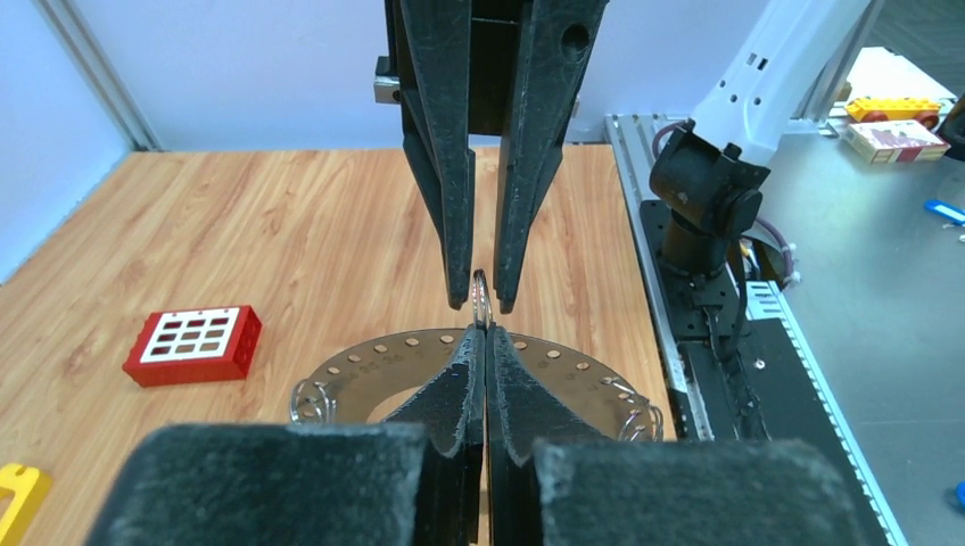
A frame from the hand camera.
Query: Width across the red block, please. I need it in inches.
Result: 2.7 in.
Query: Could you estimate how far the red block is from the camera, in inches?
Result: 17.2 in.
